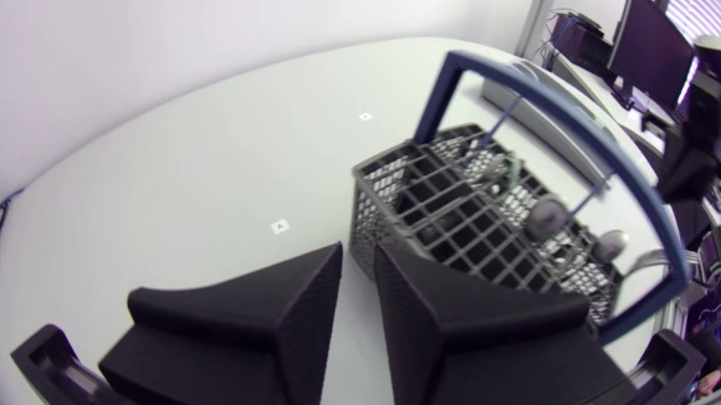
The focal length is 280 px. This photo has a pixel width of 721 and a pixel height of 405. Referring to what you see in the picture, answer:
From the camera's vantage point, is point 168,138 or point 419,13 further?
point 419,13

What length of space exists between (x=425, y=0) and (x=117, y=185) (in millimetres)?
876

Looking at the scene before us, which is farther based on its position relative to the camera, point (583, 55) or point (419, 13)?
point (583, 55)

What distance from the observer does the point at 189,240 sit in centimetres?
27.5

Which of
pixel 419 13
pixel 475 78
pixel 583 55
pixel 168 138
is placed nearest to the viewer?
pixel 168 138

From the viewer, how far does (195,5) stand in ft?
1.134

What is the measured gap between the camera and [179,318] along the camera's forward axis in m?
0.039

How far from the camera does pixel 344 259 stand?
0.288 metres

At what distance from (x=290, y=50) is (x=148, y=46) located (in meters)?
0.314

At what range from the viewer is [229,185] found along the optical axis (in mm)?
327

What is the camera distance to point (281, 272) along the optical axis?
0.070 m

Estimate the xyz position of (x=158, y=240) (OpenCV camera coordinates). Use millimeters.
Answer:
(-236, 48, 268)

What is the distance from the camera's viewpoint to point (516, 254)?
174mm

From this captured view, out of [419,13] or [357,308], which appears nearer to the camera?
[357,308]

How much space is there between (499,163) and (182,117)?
18.84 inches

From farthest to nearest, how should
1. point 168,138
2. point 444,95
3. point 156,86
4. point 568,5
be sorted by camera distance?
point 568,5, point 156,86, point 168,138, point 444,95

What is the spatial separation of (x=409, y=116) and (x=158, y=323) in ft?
1.514

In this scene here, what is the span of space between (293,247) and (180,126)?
303 mm

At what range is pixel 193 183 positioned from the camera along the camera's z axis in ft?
1.062

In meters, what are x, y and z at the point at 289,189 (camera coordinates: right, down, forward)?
(-0.087, -0.015, 0.334)

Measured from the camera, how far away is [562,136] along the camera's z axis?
1.353 ft

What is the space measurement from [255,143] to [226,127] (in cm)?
6.8

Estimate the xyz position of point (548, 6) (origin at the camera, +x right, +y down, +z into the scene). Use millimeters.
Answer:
(639, -643, 612)
